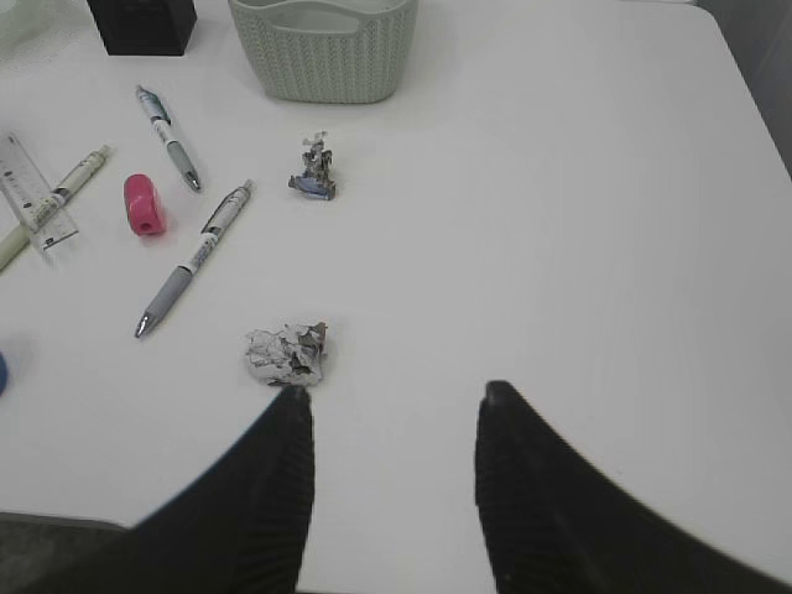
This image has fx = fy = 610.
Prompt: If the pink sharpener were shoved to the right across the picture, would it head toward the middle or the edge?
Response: the middle

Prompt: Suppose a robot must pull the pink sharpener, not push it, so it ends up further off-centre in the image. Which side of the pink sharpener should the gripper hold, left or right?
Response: left

